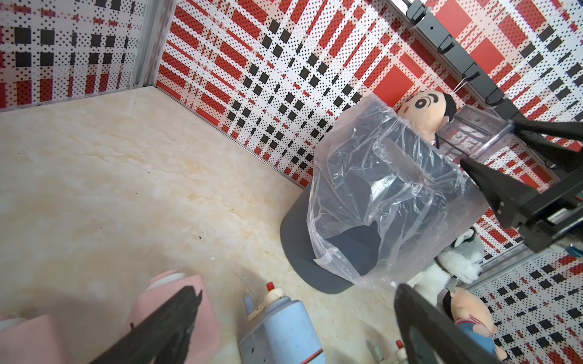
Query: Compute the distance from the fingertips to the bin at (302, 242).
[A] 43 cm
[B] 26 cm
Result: B
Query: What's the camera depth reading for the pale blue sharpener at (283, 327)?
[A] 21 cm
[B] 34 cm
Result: A
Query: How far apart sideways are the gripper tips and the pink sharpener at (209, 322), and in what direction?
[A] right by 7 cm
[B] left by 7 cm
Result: B
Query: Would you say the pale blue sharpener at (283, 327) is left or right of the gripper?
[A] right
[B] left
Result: B
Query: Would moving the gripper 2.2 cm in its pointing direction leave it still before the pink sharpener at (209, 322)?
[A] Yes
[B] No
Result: A
